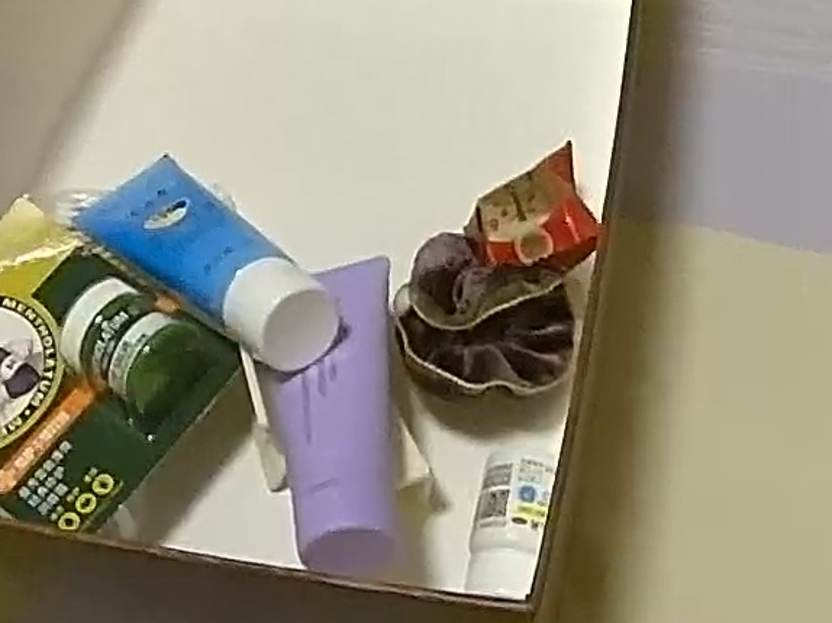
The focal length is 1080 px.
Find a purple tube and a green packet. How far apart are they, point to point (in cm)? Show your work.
Purple tube: at (331, 415), depth ≈ 30.5 cm
Green packet: at (48, 375), depth ≈ 34.4 cm
Difference across the image ≈ 9.9 cm
Depth difference = 34.4 − 30.5 = 3.9 cm
Straight-line distance = √(difference across the image² + depth difference²) = √(9.9² + 3.9²) = 10.6 cm
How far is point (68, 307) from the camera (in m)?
0.355
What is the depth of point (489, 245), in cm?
34.7
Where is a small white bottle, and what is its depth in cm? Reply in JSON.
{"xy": [515, 480], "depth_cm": 32.0}
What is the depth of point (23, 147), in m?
0.415
